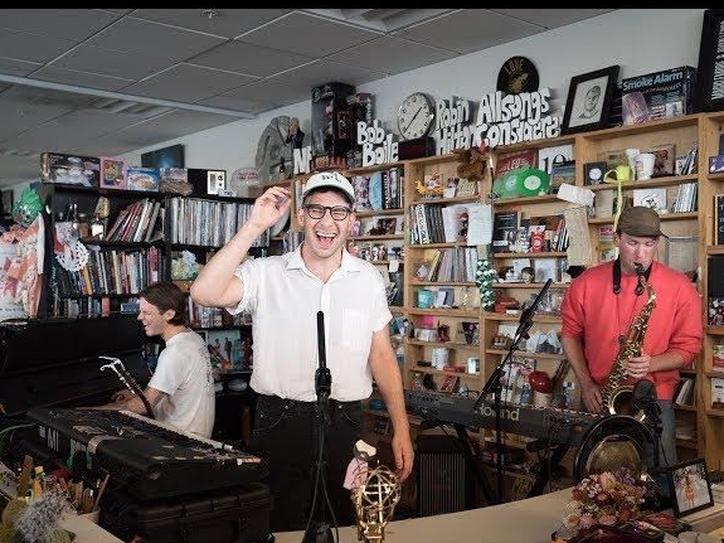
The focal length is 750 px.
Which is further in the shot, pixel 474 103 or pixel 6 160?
pixel 6 160

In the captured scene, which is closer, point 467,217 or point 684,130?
point 684,130

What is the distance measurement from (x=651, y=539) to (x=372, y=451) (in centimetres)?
77

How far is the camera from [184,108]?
26.0ft

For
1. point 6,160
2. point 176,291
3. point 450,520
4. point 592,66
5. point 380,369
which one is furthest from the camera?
point 6,160

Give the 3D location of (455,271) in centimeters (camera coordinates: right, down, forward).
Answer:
(71, 0, 572)

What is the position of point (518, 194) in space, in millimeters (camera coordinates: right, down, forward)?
(1091, -537, 5238)

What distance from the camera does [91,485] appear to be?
2.01 metres

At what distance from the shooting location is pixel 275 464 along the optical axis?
2.60 m

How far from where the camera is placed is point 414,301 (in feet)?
19.9

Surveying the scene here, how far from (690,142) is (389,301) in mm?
2614

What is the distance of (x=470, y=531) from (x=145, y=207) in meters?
4.43

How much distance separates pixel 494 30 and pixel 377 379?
332cm

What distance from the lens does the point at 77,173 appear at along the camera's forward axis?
18.2 ft

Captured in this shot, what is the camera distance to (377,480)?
5.63 feet

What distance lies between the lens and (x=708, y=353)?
4247 mm

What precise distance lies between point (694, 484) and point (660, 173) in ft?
9.12

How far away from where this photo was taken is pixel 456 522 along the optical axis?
7.53 feet

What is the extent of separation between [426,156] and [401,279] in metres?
1.02

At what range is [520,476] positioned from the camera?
4.94m

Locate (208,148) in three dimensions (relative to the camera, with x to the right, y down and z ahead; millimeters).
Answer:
(-1847, -1484, 9010)

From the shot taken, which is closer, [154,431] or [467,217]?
[154,431]

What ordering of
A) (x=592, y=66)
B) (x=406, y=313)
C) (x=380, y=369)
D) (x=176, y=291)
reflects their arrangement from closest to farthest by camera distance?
(x=380, y=369) < (x=176, y=291) < (x=592, y=66) < (x=406, y=313)
